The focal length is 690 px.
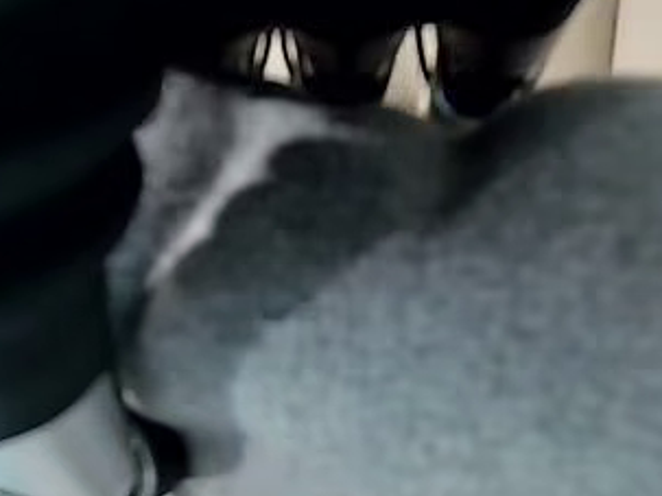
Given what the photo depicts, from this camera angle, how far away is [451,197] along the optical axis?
0.099 metres

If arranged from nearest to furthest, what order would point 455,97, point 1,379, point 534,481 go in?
point 1,379
point 534,481
point 455,97

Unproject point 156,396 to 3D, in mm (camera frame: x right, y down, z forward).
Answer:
(-26, 22, 98)

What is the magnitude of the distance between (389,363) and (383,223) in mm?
20

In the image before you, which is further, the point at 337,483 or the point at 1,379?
the point at 337,483

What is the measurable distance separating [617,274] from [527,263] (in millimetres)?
11

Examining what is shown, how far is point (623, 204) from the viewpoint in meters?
0.094

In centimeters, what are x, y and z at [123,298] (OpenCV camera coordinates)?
(-3.1, 0.7, 10.1)

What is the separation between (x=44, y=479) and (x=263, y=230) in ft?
0.145

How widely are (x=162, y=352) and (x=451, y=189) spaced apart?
4.7 cm

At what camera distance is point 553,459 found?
0.285 feet

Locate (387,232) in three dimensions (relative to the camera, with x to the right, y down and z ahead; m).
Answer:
(0.008, -0.002, 0.097)

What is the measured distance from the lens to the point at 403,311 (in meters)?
0.093

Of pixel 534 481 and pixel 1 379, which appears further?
pixel 534 481

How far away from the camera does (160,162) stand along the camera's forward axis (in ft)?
0.365

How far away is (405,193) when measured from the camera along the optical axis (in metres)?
0.100

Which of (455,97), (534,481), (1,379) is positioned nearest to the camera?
(1,379)

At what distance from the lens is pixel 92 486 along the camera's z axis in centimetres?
8.3

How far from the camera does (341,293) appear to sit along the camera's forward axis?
0.311 ft

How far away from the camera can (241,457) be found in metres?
0.096

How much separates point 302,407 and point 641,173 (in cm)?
5.3

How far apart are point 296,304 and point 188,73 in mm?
43
